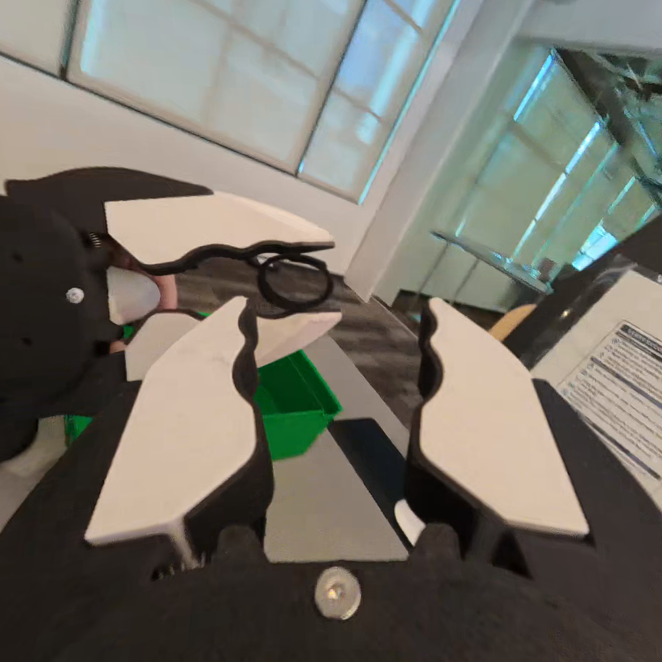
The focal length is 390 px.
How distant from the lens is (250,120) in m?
2.731

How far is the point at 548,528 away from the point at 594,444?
2.3 cm

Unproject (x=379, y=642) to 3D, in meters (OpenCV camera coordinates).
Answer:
(0.006, 0.036, 0.047)

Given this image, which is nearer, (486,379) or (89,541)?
(89,541)

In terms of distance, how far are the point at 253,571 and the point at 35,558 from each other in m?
0.034

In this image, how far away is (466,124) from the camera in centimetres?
327.8

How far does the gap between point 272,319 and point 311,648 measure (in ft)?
0.423

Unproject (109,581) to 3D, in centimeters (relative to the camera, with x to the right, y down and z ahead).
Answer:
(-3.1, 3.5, 5.7)

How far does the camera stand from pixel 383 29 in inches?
110.76

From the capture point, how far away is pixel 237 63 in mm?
2495

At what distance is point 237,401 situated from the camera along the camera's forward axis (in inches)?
3.40

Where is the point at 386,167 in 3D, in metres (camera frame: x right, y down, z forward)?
(0.507, -1.477, 3.464)

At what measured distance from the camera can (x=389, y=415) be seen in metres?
0.764

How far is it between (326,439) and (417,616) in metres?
0.591

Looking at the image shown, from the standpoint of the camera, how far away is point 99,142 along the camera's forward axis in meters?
2.325

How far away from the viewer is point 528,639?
46mm

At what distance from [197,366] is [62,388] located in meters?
0.087

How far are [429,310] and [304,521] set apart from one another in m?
0.437

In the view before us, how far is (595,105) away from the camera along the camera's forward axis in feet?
14.233
